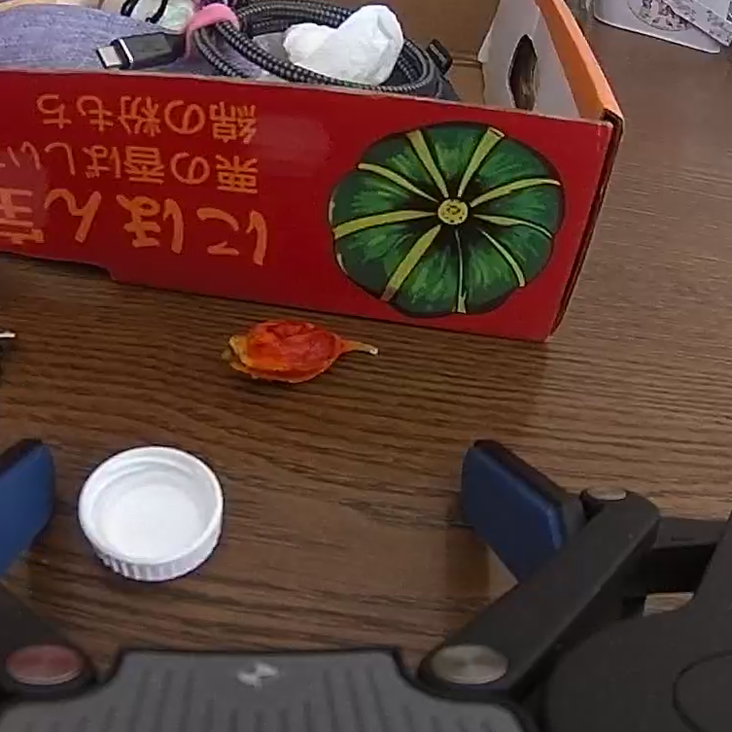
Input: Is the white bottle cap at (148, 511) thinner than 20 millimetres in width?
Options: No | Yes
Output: No
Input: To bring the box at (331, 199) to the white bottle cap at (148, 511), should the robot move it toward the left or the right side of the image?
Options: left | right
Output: left
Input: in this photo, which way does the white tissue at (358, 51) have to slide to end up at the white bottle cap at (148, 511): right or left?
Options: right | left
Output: left
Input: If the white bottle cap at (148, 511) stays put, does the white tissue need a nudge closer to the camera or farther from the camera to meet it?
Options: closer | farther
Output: closer
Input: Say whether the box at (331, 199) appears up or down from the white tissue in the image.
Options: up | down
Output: down
